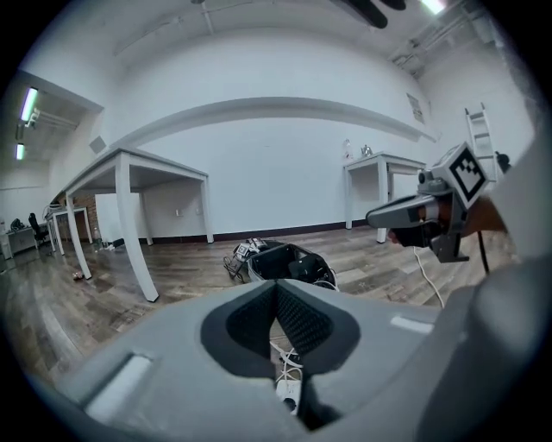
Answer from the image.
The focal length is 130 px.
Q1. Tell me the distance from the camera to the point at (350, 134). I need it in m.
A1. 1.32 m, roughly.

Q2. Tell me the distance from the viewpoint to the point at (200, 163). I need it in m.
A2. Estimated at 1.27 m.

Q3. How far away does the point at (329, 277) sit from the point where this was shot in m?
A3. It's 0.49 m away.

